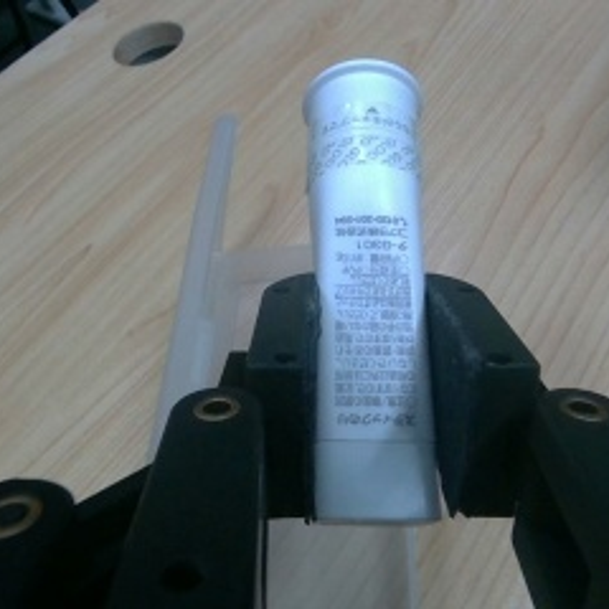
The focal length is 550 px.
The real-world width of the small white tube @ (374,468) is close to 0.018 m.
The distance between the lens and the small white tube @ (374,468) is 0.085 m.
